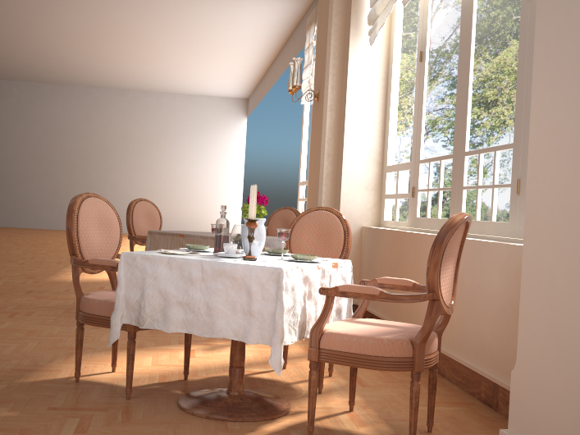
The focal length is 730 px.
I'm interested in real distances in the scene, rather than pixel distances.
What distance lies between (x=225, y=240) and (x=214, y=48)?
11.6m

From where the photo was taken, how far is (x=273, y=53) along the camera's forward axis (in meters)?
14.5

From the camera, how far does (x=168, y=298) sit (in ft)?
9.83

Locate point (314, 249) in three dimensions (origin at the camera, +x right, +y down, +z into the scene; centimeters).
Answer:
(14, 18, 410)

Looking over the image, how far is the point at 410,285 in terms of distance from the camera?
10.6ft

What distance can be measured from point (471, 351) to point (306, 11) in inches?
332

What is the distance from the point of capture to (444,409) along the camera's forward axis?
347 cm

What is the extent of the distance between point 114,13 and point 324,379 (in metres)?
9.62

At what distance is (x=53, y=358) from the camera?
13.2ft

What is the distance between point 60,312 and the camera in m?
5.66

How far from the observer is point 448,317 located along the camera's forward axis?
3056mm

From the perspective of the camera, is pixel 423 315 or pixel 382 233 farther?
pixel 382 233

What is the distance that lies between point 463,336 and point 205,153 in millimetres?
17023

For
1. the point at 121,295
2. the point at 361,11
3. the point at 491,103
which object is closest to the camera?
the point at 121,295

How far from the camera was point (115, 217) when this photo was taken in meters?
3.80

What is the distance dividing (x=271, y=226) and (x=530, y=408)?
4263mm

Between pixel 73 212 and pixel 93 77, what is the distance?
15789 millimetres

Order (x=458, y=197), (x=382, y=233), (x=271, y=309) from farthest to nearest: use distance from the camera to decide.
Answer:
(x=382, y=233) → (x=458, y=197) → (x=271, y=309)

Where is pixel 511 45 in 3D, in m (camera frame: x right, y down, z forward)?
(1.18, -0.92, 3.90)

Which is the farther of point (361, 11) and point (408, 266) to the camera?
point (361, 11)

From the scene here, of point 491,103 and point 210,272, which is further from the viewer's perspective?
point 491,103

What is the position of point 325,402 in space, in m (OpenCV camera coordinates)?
(0.17, 0.88, 3.46)

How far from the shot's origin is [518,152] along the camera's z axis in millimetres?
3734
